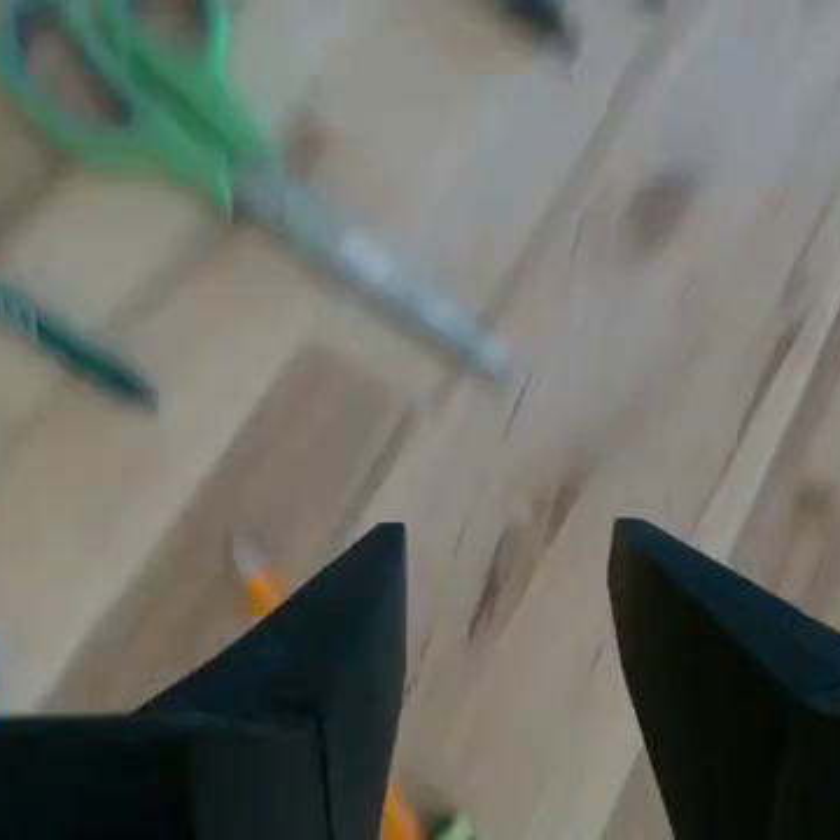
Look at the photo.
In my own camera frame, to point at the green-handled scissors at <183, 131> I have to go up.
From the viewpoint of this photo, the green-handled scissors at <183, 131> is 23cm away.
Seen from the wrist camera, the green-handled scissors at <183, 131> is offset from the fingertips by 9cm to the left.
